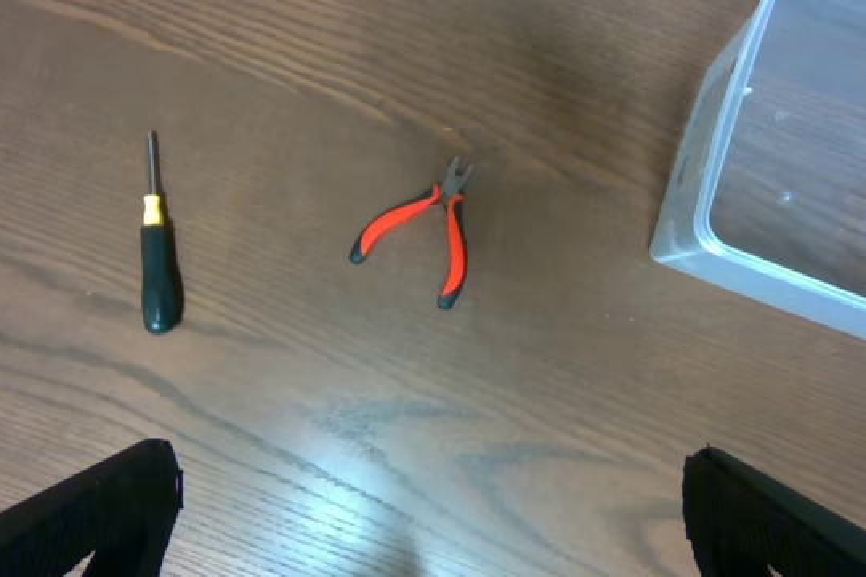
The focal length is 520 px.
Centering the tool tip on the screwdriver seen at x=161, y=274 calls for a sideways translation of 7.4 inches to the left.
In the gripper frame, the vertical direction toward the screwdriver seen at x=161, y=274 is down.
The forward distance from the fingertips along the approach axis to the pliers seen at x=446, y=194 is 11.8 inches.
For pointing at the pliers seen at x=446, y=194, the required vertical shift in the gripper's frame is down.
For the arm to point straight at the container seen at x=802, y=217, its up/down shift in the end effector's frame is 1.9 inches down.
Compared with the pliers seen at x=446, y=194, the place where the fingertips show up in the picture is lower.
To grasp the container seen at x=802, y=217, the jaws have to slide right.
